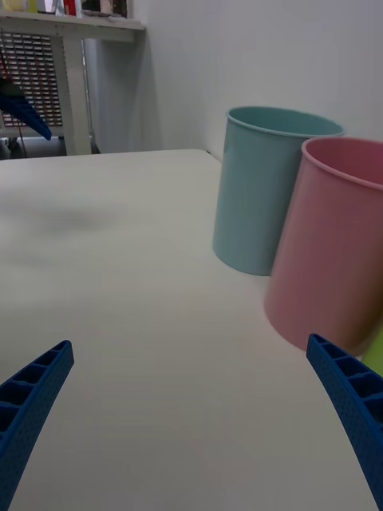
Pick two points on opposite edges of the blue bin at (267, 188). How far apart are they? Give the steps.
Real size ≈ 26.0 cm
Edge pixels: (216, 255), (292, 110)
Size in the image = √((292 - 216)² + (255 - 110)²) = 164 px
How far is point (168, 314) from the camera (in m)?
0.417
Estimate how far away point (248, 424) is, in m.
0.308
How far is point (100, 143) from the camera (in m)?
2.745
